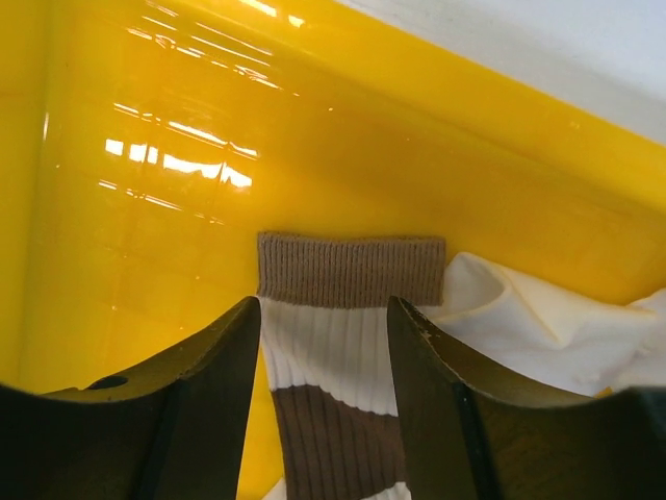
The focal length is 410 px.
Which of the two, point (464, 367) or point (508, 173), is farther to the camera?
point (508, 173)

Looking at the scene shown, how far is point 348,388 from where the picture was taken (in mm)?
164

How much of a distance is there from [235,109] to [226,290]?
0.223 ft

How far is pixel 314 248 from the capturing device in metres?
0.149

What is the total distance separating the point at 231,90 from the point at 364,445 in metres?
0.152

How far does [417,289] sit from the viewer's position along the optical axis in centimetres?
15.2

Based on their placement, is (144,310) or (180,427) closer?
(180,427)

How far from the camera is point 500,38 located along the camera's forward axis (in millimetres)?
127

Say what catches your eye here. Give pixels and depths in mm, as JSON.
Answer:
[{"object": "yellow plastic tray", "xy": [136, 208], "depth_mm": 149}]

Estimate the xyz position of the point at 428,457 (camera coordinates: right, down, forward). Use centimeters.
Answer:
(2.0, 4.4, 8.7)

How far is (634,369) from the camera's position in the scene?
0.543 ft

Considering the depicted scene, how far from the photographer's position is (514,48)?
128 millimetres

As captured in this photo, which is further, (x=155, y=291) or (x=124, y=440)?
(x=155, y=291)

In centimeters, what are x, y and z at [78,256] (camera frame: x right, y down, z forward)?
(-9.8, 0.2, 15.5)

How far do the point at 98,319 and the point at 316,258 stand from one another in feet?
0.314

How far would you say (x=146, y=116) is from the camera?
13.5 centimetres

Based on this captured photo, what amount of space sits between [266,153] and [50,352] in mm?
127

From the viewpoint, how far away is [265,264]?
0.497 ft
